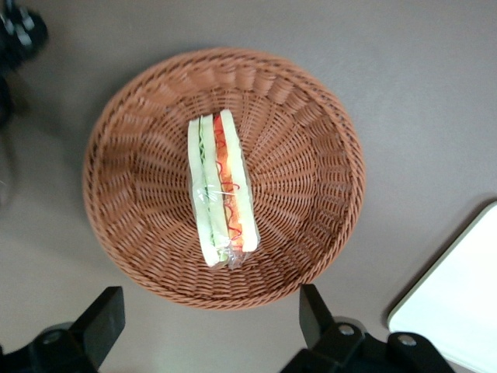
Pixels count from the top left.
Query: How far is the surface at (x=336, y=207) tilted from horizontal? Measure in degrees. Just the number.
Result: 62
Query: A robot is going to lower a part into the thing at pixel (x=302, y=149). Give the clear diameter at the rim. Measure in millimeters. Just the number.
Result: 272
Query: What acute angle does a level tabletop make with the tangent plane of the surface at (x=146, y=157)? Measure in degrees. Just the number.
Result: 1
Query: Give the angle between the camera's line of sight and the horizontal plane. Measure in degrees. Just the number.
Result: 69
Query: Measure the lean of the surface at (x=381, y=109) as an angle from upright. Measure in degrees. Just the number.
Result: 90
